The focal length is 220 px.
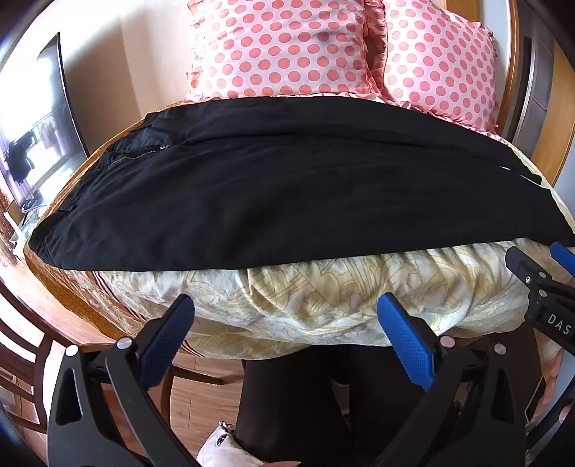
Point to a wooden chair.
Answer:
(25, 363)

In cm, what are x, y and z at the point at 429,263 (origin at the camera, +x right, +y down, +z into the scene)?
(10.4, 2.1, 13.7)

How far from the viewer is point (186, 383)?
0.711m

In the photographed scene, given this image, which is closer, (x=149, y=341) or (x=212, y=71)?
(x=149, y=341)

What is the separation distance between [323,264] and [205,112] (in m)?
0.383

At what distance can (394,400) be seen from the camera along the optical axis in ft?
0.698

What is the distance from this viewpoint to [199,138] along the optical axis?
264 millimetres

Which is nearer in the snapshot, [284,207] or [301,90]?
[284,207]

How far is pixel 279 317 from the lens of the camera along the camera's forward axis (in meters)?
0.147

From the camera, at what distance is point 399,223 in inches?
6.14

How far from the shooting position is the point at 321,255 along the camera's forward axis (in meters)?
0.138

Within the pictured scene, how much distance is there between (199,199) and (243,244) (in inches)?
2.75

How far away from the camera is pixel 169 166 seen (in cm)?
21.9

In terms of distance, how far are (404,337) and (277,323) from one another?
0.099m

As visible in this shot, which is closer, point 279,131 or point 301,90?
point 279,131

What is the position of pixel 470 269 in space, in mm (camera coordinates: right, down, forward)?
(145, 27, 128)

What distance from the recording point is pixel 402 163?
21.3 cm

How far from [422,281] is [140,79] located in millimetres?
876
